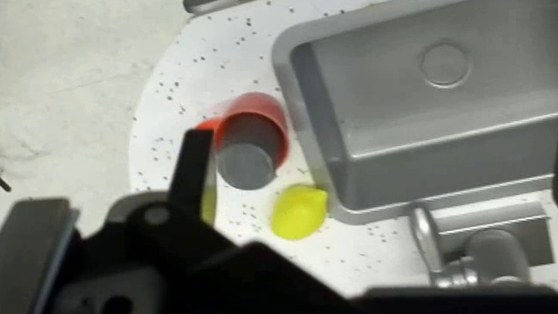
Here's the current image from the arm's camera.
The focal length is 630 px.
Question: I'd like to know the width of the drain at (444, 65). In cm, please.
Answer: My estimate is 4.1 centimeters.

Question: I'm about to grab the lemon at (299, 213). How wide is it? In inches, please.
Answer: 1.8 inches wide.

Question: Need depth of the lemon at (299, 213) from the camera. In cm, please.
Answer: About 50.2 centimeters.

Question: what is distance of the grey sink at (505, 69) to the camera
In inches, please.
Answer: Maybe 20.6 inches.

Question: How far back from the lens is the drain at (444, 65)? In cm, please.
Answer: It's about 53.0 centimeters away.

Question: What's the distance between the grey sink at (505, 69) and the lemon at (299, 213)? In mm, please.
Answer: It's about 207 millimeters.

